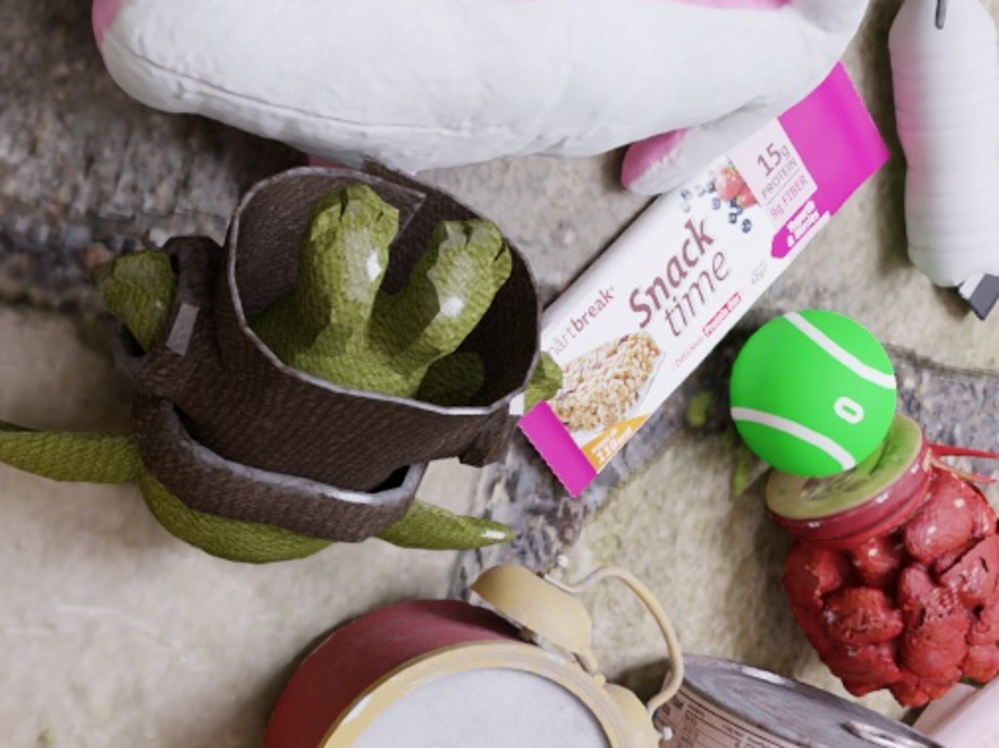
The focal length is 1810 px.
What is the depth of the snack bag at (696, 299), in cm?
69.3
